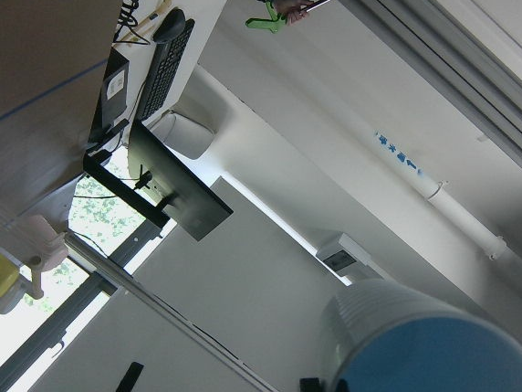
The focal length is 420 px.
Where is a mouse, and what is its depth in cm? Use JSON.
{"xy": [171, 26], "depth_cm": 107.9}
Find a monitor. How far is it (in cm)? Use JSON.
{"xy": [177, 191], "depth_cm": 111.5}
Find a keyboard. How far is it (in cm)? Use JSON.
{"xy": [165, 63], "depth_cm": 125.1}
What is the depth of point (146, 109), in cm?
141.5
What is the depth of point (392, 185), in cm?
261.9
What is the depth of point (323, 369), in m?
0.21
